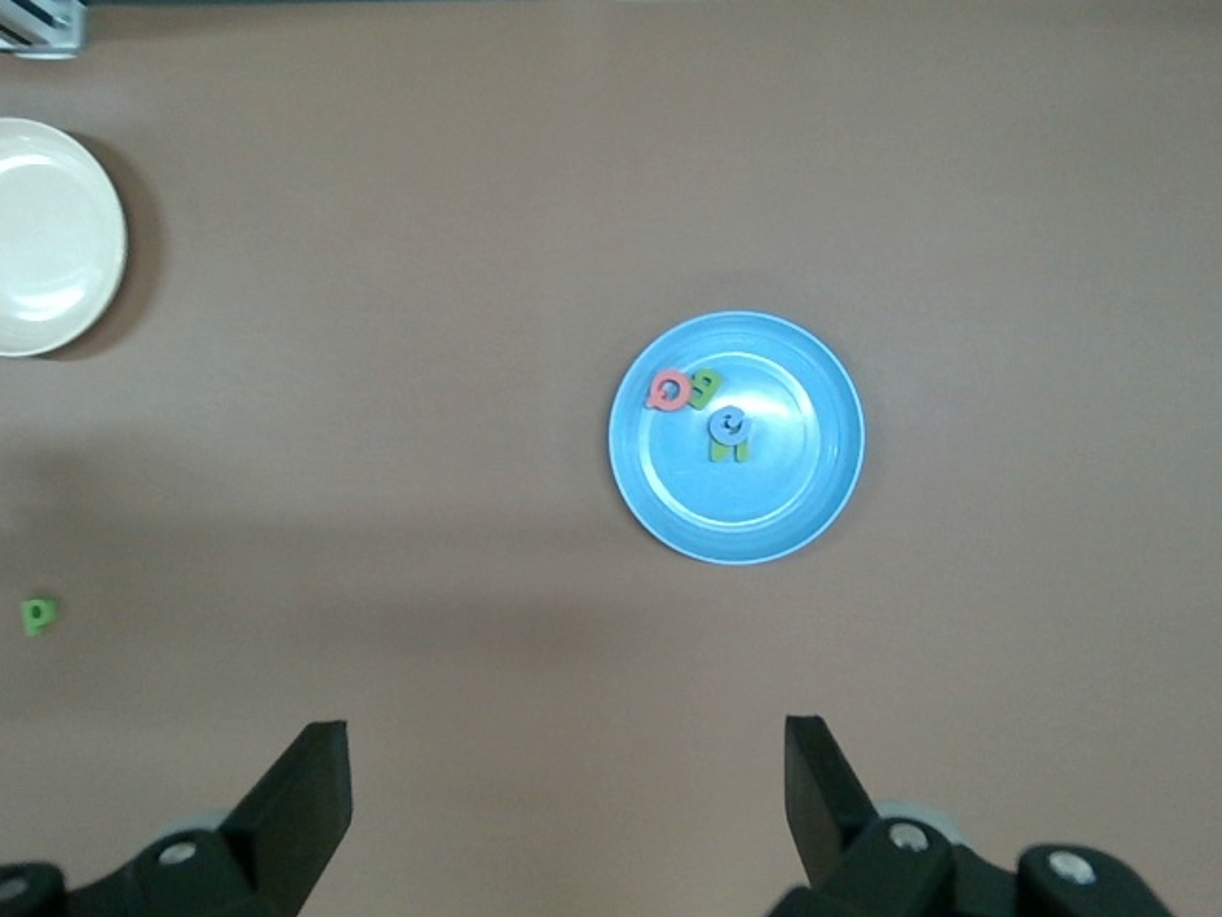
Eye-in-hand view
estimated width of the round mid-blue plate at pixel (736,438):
0.197 meters
